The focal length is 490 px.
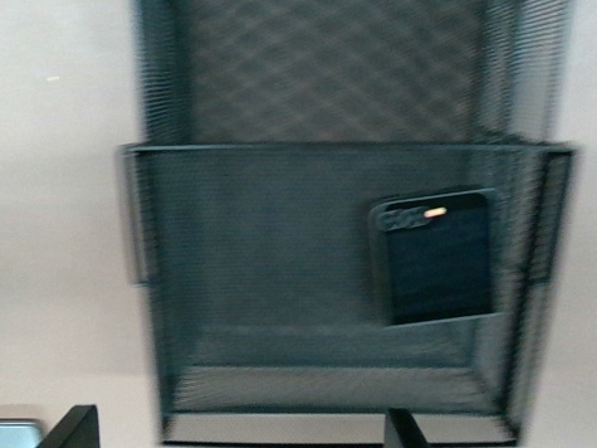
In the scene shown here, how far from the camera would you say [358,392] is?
14.48 inches

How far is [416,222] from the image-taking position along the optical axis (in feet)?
0.958

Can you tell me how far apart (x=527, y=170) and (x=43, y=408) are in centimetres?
49.3

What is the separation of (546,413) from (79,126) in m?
0.529

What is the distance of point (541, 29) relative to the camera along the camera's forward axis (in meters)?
0.311

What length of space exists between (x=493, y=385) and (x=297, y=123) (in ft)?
0.833

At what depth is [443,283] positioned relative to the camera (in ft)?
0.987

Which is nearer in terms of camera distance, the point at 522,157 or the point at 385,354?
the point at 522,157

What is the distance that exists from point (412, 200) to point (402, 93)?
15.1 centimetres

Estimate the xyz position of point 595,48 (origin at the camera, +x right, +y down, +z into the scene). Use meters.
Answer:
(0.239, -0.142, 0.406)

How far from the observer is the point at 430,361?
1.364 ft

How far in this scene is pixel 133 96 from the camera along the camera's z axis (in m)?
0.401

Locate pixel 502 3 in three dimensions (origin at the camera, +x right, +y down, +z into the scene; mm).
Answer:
(151, -163, 371)

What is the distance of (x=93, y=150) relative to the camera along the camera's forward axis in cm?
41.2

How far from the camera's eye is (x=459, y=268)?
29.8 centimetres

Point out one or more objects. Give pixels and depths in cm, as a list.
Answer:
- small black phone (439, 257): 29.7 cm

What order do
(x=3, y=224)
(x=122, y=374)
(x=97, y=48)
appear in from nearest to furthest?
(x=97, y=48) < (x=3, y=224) < (x=122, y=374)

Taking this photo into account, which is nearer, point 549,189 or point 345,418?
point 549,189
